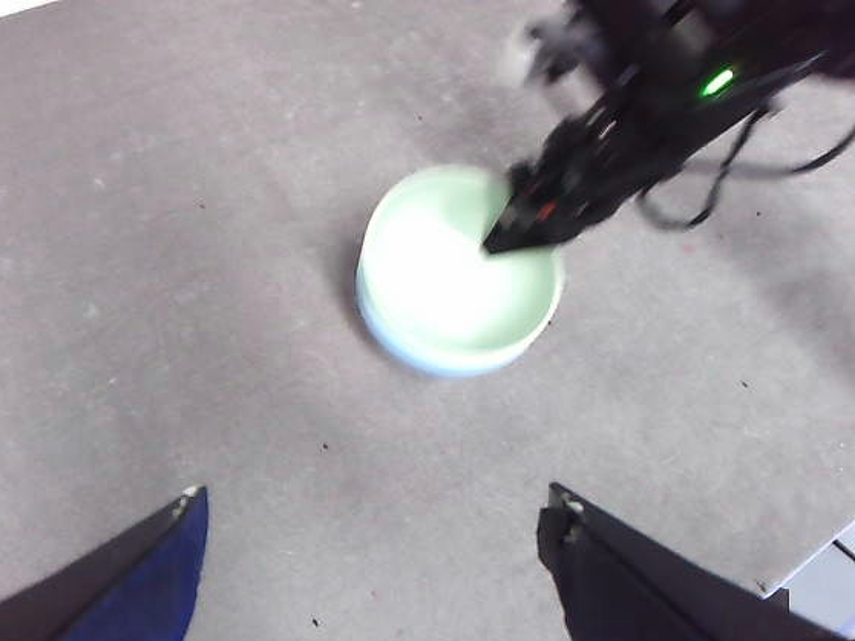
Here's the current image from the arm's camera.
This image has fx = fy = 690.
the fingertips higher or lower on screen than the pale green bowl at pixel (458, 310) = lower
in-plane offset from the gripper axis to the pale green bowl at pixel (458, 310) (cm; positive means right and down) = 6.0, 6.5
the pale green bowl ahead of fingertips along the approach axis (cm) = 37.3
